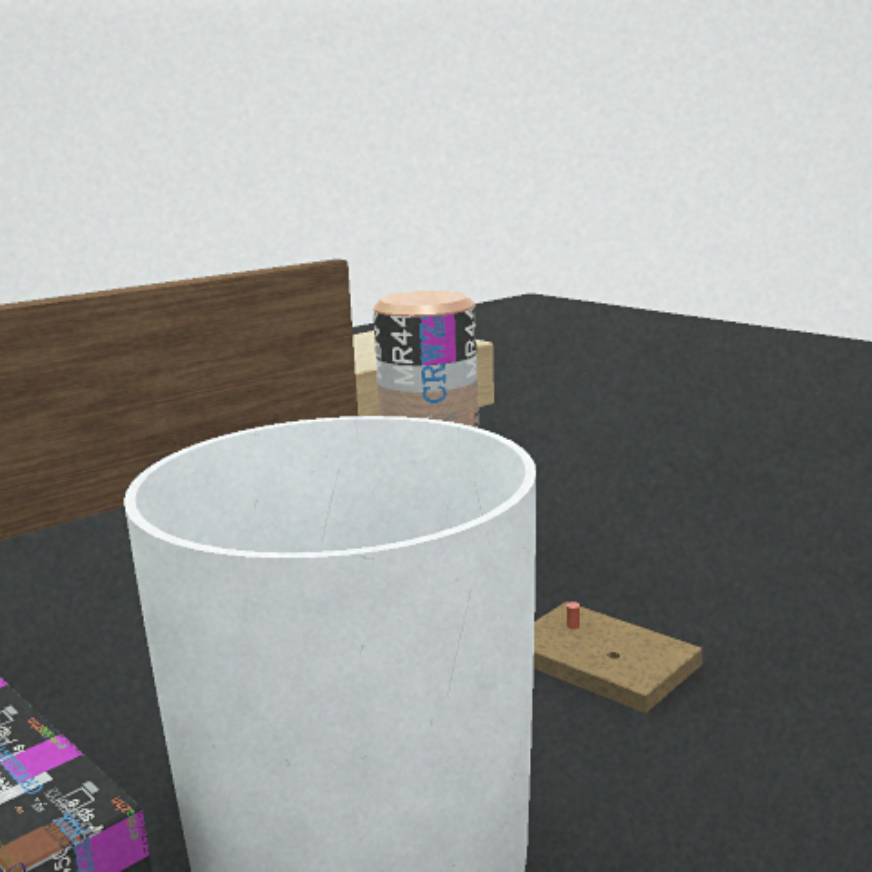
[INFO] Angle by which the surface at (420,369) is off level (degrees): 90
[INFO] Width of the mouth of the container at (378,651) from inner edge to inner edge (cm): 10.7
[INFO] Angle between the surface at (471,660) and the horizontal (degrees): 88
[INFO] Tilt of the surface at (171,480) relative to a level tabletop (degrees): 89
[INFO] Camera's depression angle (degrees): 18
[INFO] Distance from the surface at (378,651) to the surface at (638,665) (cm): 19.4
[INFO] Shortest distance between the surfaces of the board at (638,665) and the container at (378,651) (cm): 6.8
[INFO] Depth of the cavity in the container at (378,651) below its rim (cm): 12.5
